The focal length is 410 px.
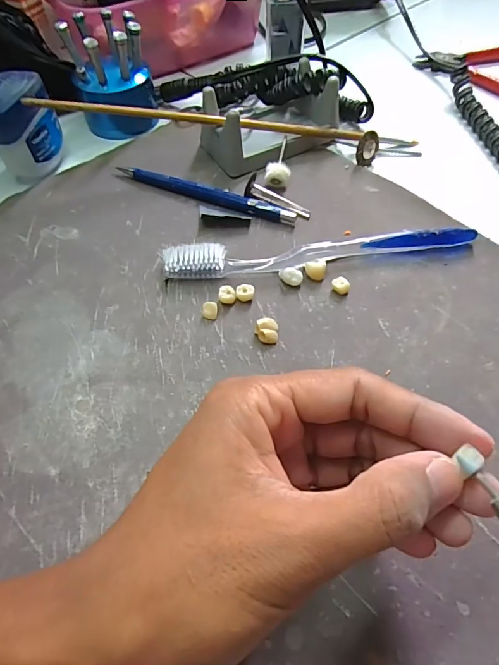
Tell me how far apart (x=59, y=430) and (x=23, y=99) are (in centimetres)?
20.9

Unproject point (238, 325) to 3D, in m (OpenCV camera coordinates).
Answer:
(-0.006, -0.004, 0.228)

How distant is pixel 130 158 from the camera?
1.019ft

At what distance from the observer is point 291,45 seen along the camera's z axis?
14.69 inches

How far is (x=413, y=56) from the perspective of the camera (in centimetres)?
39.8

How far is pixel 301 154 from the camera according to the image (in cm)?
31.4

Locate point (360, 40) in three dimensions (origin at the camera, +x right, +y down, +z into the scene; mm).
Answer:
(114, -299, 425)

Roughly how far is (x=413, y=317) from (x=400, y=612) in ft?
0.463

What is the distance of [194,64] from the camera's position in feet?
1.305

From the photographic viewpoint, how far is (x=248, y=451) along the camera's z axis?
12.6 cm

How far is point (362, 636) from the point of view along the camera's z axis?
151 millimetres

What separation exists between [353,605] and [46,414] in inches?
6.21

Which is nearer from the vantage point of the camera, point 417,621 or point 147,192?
point 417,621

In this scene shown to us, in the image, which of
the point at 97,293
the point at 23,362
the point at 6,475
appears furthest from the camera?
the point at 97,293

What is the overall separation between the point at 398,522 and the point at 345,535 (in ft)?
0.047

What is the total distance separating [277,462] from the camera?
130 millimetres

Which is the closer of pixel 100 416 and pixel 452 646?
pixel 452 646

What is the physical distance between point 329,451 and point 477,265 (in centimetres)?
16.9

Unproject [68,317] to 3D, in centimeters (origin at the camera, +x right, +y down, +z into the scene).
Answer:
(-10.2, -0.8, 23.2)

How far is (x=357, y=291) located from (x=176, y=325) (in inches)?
4.15

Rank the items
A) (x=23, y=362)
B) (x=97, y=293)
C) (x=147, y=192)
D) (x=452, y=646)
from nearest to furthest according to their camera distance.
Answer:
1. (x=452, y=646)
2. (x=23, y=362)
3. (x=97, y=293)
4. (x=147, y=192)

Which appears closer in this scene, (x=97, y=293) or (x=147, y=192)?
(x=97, y=293)

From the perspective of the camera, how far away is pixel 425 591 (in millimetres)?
158
